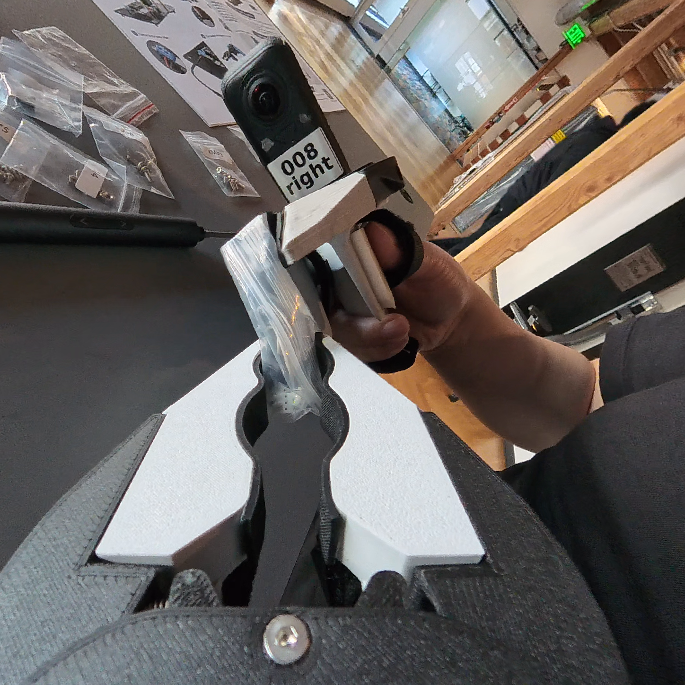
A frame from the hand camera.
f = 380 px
distance from camera to point (x=440, y=527)?
A. 0.12m B. 0.07m
B

Looking at this photo, what's the depth of point (x=425, y=378)?
A. 4.13m B. 2.82m
B

Estimate, in the real 3D scene, the distance from point (x=681, y=320) to point (x=449, y=584).
A. 0.21m B. 0.32m C. 0.51m
B

Which has the larger depth value, point (x=681, y=320) or point (x=669, y=639)?
A. point (x=669, y=639) B. point (x=681, y=320)
B

Can you measure point (x=425, y=378) to point (x=669, y=639)?
A. 0.90m B. 2.70m C. 1.56m
B

Tell me whether point (x=195, y=142) is closer to the camera than point (x=449, y=584).
A. Yes B. No
B

